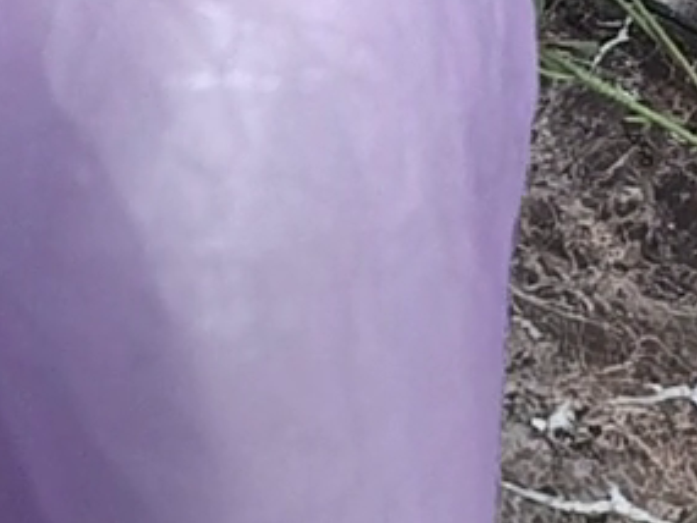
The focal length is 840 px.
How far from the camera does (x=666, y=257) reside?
38.1cm

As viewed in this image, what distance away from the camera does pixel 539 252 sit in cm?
38.6

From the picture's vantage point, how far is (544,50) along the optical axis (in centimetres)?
49.8

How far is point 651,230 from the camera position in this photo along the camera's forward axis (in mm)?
393

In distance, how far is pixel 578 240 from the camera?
39.1cm

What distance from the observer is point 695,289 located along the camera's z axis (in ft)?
1.205

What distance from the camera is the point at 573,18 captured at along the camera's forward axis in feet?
1.721

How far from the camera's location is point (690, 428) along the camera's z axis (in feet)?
1.045

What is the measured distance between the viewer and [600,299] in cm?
36.6
